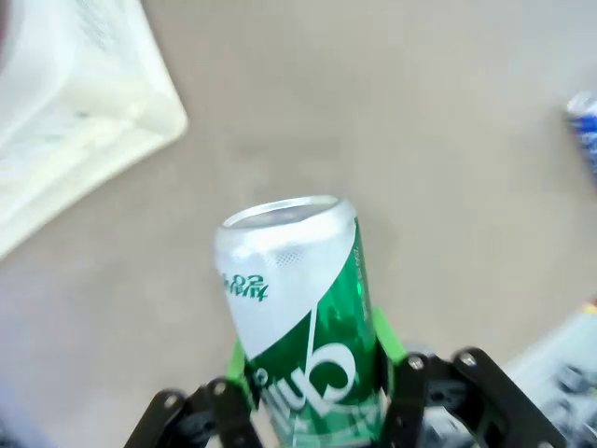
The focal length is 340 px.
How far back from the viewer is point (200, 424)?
9.2 centimetres

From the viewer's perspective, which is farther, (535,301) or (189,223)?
(535,301)

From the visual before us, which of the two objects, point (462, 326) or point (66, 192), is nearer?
point (66, 192)

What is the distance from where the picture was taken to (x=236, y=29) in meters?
0.24

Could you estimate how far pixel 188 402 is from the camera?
0.09 meters

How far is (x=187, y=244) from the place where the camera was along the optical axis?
270mm

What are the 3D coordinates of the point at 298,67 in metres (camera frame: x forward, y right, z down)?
(0.250, 0.000, -0.129)

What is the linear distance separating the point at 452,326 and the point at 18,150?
1.161 ft

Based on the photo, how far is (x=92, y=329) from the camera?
0.28m

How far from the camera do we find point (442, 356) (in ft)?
0.99

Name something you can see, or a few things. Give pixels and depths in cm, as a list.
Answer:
- basket (93, 112): 12.8 cm

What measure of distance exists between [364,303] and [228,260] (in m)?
0.05

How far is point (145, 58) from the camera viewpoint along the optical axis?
22.8 cm

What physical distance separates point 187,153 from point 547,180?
34.2cm

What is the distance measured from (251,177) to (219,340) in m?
0.15

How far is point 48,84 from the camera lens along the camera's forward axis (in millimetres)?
85

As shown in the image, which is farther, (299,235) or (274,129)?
(274,129)

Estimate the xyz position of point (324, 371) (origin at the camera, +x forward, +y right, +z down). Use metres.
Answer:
(0.103, 0.008, 0.046)
